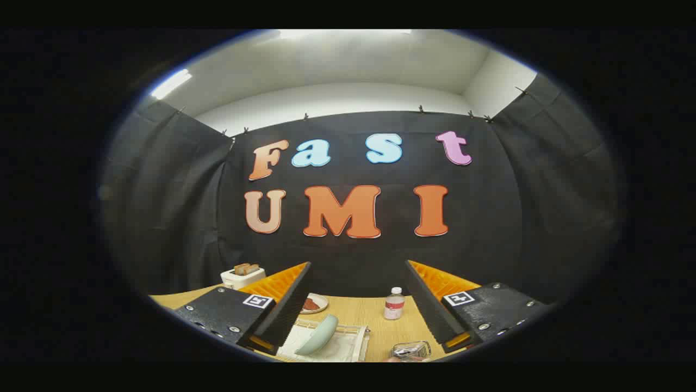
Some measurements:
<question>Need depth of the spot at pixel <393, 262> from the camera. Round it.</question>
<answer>73 cm</answer>
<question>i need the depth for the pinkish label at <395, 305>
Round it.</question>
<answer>44 cm</answer>
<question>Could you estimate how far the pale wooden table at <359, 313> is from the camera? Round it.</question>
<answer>57 cm</answer>
